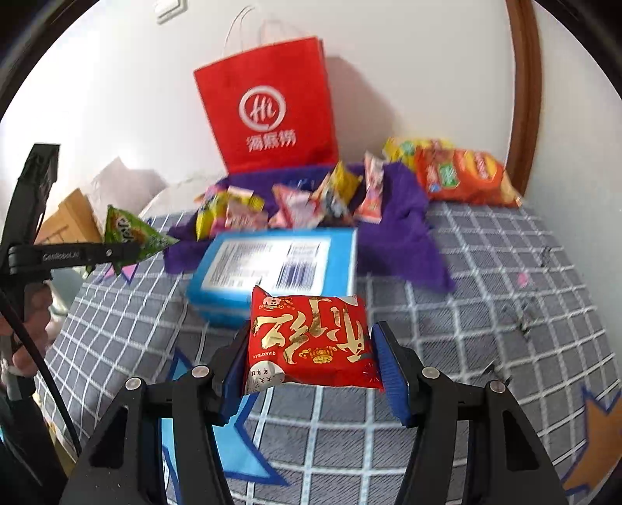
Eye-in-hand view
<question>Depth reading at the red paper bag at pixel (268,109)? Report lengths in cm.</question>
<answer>34.1 cm</answer>
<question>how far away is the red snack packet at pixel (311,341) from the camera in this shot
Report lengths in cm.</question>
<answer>9.2 cm</answer>
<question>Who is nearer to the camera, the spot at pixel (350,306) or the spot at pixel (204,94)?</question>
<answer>the spot at pixel (350,306)</answer>
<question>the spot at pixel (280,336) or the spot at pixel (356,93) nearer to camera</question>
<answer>the spot at pixel (280,336)</answer>
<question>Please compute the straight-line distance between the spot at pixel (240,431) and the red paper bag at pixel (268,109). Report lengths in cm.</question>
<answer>44.4 cm</answer>
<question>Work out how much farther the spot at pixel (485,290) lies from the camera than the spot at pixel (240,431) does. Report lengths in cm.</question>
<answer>5.7 cm</answer>
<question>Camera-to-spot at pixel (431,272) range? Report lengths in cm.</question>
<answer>22.4 cm</answer>
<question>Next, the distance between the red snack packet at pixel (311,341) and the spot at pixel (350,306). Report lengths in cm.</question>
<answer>2.9 cm</answer>
